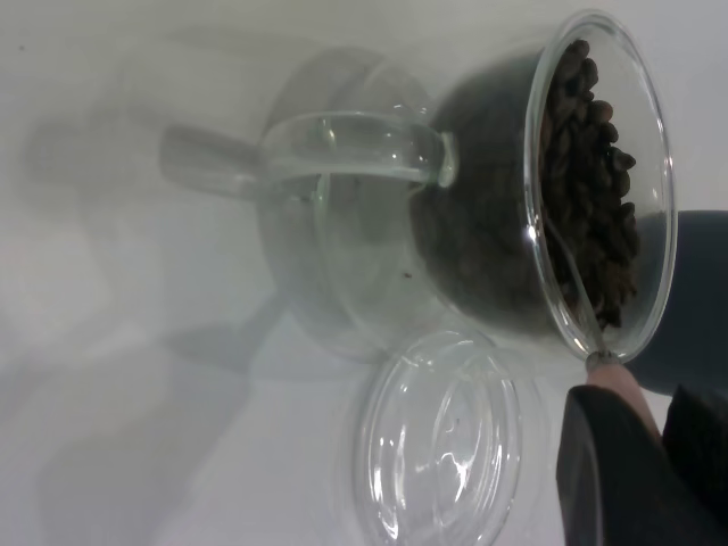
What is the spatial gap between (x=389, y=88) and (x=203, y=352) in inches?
4.39

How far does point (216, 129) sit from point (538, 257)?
0.299 ft

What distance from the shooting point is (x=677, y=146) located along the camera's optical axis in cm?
42.7

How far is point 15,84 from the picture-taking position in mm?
149

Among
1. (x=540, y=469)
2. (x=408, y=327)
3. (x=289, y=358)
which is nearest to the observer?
(x=289, y=358)

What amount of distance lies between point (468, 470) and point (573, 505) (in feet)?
0.482

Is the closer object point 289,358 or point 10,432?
point 10,432

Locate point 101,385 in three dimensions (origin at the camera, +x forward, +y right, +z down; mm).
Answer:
(163, -63, 24)

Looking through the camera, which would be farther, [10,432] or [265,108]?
[265,108]

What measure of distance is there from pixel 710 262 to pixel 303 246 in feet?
0.642

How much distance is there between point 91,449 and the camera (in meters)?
0.161

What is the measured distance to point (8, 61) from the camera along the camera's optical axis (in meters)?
0.149

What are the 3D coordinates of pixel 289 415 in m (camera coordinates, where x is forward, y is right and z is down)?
(0.203, -0.024, 0.039)

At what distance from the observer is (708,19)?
473mm

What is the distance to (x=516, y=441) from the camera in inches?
11.40

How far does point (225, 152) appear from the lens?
18.8 centimetres

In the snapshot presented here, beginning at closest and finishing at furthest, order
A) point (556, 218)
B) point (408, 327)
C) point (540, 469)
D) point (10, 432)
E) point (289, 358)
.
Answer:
1. point (10, 432)
2. point (556, 218)
3. point (289, 358)
4. point (408, 327)
5. point (540, 469)

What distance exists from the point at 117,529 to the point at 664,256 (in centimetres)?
16.0

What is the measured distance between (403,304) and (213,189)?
0.079m

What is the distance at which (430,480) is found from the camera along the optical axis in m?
0.247

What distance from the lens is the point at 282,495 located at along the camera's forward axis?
20.1 cm

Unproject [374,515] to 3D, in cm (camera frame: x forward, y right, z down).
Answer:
(22.7, 0.1, 7.6)

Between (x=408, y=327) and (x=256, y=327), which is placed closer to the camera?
(x=256, y=327)
